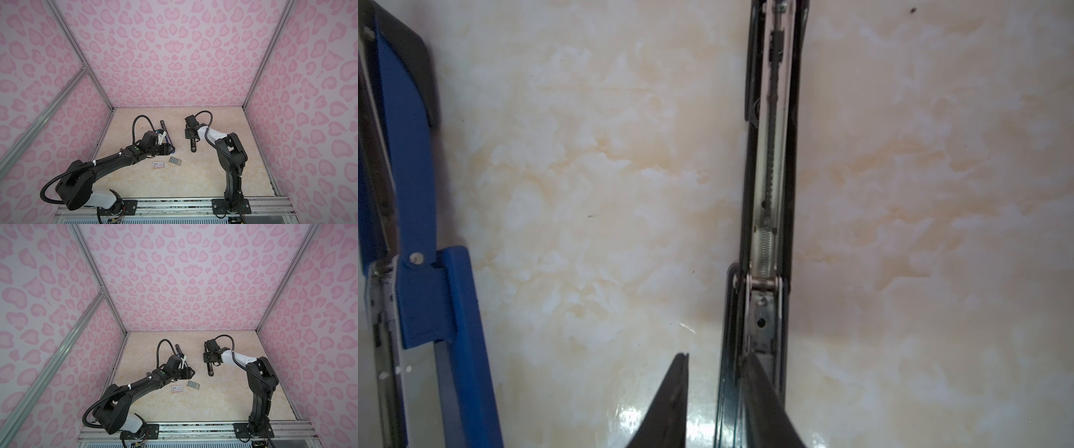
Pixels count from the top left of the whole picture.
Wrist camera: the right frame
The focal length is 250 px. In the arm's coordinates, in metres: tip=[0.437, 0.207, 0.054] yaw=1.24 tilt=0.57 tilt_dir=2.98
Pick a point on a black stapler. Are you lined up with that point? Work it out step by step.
Black stapler: at (770, 155)
Spot straight below the gripper: (719, 332)
Error right in the image ≈ 0.026 m
Error up in the image ≈ 0.081 m
Image right, in the arm's axes = (cos(yaw), sin(yaw)) = (cos(1.24), sin(1.24)) = (0.325, 0.946)
Image up, in the arm's axes = (-sin(yaw), cos(yaw)) = (-0.946, 0.325)
Move = error right · image right + error up · image up = 0.026 · (0.325, 0.946) + 0.081 · (-0.946, 0.325) = (-0.068, 0.051) m
Target = tip + move = (0.437, 0.207) + (-0.068, 0.051) = (0.369, 0.258) m
Length of the move = √((-0.068)² + 0.051²) = 0.085 m
Lined up (within 0.02 m)? 0.085 ≥ 0.02, so no
